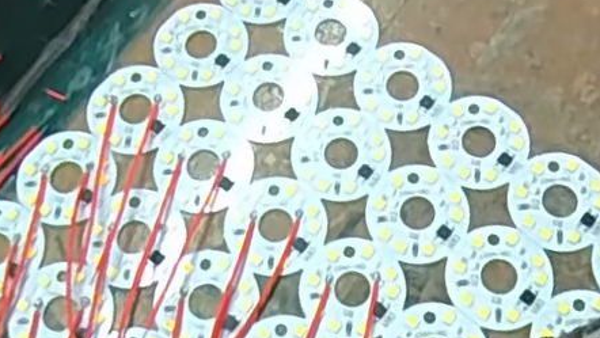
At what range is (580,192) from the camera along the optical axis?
254 mm

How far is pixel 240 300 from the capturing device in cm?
25.1

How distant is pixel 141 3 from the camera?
29.6 centimetres

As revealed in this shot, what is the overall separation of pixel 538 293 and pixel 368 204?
57 mm

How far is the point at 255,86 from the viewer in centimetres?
27.6

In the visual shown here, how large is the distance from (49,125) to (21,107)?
0.01 m

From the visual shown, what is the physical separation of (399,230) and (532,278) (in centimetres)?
4.2

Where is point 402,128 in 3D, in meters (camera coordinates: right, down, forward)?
(0.033, -0.013, 0.267)

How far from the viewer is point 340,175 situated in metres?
0.26

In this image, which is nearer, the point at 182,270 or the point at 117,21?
the point at 182,270

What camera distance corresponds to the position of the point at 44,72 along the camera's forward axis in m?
0.29

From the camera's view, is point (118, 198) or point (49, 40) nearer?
point (118, 198)

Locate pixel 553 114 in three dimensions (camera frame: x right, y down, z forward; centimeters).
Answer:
(8.1, -1.7, 26.5)

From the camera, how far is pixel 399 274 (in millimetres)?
249

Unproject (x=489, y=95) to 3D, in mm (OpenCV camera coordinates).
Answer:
(61, -24, 268)

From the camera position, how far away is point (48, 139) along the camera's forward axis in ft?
0.90

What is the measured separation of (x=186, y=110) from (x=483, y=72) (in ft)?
0.32

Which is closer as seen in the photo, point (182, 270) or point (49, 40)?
point (182, 270)

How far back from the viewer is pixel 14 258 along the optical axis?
0.26 metres

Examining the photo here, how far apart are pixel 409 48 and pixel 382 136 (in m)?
0.03
